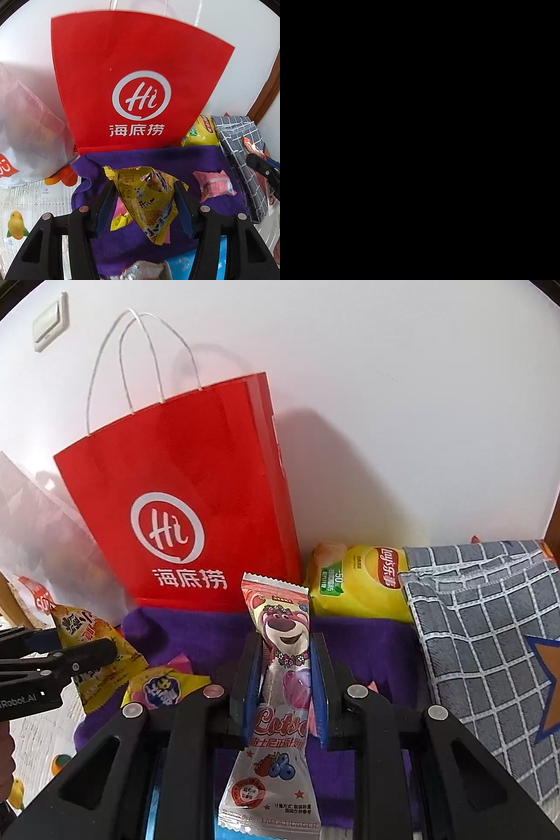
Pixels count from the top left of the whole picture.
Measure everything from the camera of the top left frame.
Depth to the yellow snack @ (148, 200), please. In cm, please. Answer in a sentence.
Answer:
It's 9.1 centimetres away.
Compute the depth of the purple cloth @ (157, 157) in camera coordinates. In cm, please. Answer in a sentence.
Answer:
The depth is 28.0 centimetres.
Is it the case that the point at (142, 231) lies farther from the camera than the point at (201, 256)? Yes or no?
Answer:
yes
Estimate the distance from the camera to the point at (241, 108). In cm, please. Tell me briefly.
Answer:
Estimated at 44.0 centimetres.
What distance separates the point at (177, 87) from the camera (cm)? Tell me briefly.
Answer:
Estimated at 17.2 centimetres.
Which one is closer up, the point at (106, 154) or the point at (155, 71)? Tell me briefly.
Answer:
Should be the point at (155, 71).
